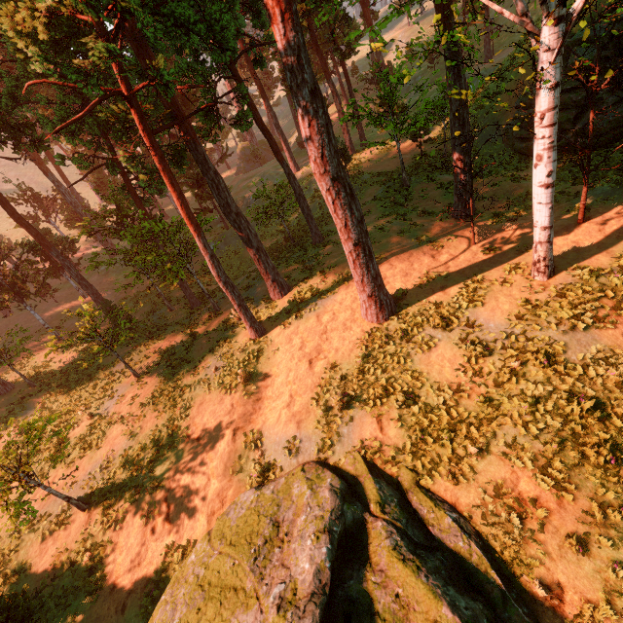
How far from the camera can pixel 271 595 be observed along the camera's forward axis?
20.7ft

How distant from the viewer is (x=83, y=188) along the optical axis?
77125 mm

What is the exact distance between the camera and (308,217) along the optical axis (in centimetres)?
2136

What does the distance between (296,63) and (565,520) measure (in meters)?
13.2

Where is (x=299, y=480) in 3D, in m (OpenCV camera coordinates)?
(-0.37, 5.07, 9.35)

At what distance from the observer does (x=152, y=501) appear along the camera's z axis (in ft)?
39.8

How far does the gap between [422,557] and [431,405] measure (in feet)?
15.2

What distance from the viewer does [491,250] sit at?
14969 mm

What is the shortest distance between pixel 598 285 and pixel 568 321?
1978mm

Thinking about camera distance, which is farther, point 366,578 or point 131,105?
point 131,105

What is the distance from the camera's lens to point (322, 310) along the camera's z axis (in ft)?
52.9

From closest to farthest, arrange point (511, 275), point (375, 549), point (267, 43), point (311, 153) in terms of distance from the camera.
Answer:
point (375, 549) < point (311, 153) < point (511, 275) < point (267, 43)

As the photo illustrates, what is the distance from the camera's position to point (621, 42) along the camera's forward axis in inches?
646

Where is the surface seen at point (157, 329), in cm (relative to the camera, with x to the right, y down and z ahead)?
(-1206, 141, 2434)

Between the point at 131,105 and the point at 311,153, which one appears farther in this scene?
the point at 131,105

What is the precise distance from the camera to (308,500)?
329 inches

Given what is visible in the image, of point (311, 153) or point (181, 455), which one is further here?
point (181, 455)

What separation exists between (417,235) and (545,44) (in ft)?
33.3

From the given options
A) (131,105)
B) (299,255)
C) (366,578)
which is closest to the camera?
(366,578)

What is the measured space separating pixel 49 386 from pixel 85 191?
243 feet

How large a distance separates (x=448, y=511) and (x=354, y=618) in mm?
3311

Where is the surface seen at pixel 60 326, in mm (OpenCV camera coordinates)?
(-24078, 1449, 29922)

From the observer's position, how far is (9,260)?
3456cm
